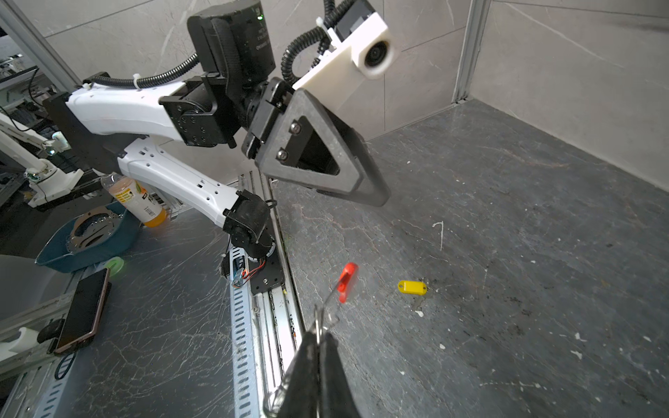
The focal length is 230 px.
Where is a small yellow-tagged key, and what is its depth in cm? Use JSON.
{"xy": [414, 288], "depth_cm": 41.6}
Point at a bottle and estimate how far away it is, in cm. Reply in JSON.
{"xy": [126, 190], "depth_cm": 61.3}
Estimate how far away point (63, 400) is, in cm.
42.9
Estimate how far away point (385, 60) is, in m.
0.19
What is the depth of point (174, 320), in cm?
48.5
